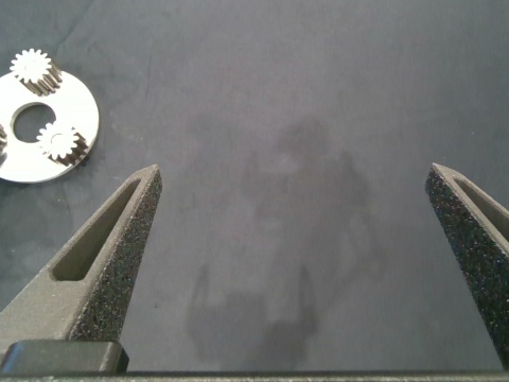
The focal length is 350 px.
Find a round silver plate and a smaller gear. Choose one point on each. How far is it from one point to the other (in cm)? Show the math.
Round silver plate: pixel (22, 166), depth ≈ 37.3 cm
Smaller gear: pixel (63, 144), depth ≈ 35.5 cm
Offset in the image plane ≈ 5.8 cm
Depth offset = 37.3 - 35.5 = 1.8 cm
Total distance = sqrt(offset in the image plane^2 + depth offset^2) = sqrt(5.8^2 + 1.8^2) = 6.1 cm
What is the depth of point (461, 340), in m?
0.37
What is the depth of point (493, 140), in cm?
42.8
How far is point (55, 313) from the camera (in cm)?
6.9
